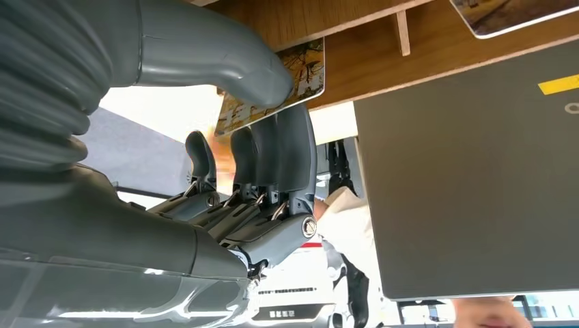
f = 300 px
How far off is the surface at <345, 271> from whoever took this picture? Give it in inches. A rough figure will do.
65 inches
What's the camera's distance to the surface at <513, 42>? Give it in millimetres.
118 millimetres
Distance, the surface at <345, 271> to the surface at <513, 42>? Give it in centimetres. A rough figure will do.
167 centimetres
